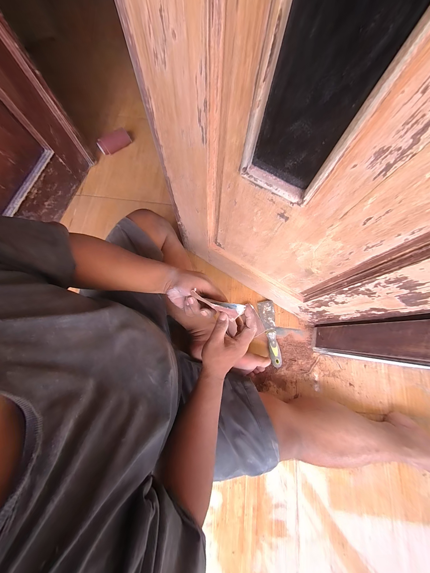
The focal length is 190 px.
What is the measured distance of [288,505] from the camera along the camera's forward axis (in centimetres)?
50.3

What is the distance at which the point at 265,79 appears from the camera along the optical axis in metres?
0.162

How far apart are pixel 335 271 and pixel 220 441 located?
0.416 meters

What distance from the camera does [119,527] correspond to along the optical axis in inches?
6.38

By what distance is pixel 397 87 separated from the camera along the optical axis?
131mm

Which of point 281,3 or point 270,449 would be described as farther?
point 270,449

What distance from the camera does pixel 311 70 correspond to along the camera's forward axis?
15.3cm

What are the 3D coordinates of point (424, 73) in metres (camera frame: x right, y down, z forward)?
(0.134, -0.136, 0.121)

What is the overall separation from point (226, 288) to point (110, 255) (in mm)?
375

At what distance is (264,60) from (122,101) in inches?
39.34

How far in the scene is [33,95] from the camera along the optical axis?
486 millimetres

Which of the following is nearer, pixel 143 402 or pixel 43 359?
pixel 43 359

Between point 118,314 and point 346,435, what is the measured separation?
1.941 feet

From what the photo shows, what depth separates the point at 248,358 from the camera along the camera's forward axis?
53.2 cm

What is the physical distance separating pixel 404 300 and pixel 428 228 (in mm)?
142

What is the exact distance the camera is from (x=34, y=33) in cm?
82.4

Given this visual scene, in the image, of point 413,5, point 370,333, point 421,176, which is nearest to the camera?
point 413,5

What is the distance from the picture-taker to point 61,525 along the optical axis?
0.130 m

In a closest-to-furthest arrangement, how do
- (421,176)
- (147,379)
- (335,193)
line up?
(421,176), (335,193), (147,379)

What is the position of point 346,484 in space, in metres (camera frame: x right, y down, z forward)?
(0.351, 0.528, 0.506)

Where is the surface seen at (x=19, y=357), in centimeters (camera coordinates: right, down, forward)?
(-16.5, 6.0, 16.0)

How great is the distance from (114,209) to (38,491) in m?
0.744

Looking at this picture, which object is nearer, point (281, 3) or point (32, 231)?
point (281, 3)
